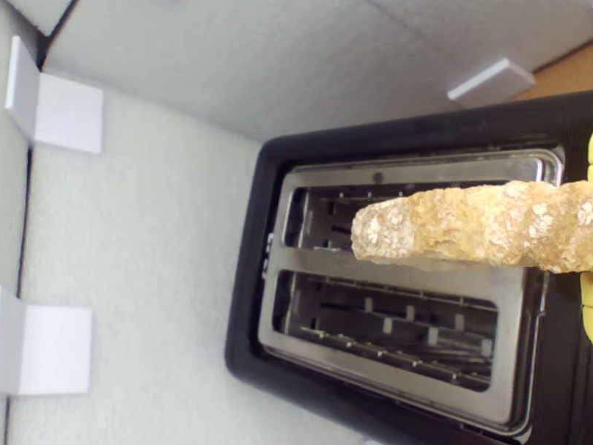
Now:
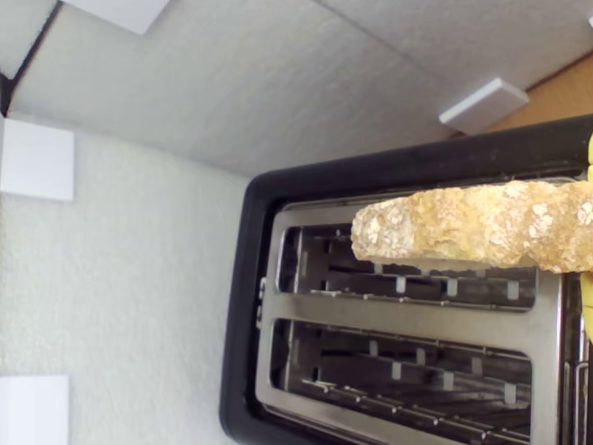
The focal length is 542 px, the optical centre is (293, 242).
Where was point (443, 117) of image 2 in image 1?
[451, 94]
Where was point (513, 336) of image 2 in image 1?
[485, 287]
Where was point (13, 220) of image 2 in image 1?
[46, 168]
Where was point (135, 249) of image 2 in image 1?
[155, 202]
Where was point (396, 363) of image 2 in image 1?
[387, 319]
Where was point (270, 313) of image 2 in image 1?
[275, 265]
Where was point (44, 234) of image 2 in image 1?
[73, 182]
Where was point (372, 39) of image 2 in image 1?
[386, 14]
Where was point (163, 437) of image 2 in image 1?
[173, 372]
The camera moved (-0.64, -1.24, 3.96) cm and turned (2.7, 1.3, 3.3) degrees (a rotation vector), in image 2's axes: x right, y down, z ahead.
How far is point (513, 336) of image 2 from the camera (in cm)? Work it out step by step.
In image 1: (485, 287)
Lens distortion: small
Without the rotation = (485, 287) rotated by (-2.7, -1.3, -3.3) degrees = (475, 302)
Disparity in x = 475 − 513 = -38 px
Pixels from centre = 475 − 293 = 182 px
Depth = (focal length × move right − pixels from centre × move ahead) ÷ disparity = (542 × (-0.64) − 182 × 3.96) ÷ (-38) = (-346.88 − 720.72) ÷ (-38) = -1067.6 ÷ (-38) = 28.1 cm
